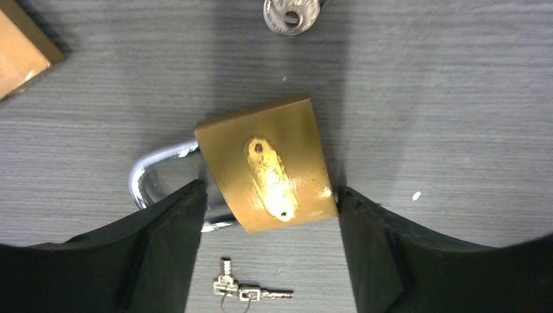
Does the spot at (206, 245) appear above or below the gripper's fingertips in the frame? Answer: below
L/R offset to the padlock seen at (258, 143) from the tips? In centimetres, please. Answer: 0.4 cm to the left
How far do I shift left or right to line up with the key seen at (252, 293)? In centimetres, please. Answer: 1.4 cm to the left
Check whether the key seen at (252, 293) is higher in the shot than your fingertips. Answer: no
